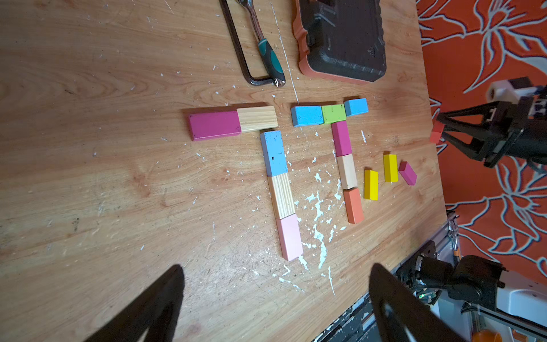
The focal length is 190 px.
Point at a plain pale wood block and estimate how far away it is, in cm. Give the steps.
Pixel: (278, 182)
Edges: (277, 175), (285, 217)
Span in the image = √((285 - 277)² + (217 - 175)²) = 43 px
Real span ≈ 5.9 cm
Depth = focal length × real span / span in the image = 190 × 5.9 / 43 = 26.1 cm
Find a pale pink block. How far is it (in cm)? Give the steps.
Pixel: (287, 225)
Edges: (286, 217), (293, 259)
Span in the image = √((293 - 286)² + (259 - 217)²) = 43 px
Real span ≈ 6.1 cm
Depth = focal length × real span / span in the image = 190 × 6.1 / 43 = 27.0 cm
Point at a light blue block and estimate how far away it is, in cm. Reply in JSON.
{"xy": [356, 106], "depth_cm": 38.9}
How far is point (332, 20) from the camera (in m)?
0.30
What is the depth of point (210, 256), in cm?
23.7
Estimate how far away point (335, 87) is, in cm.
37.6
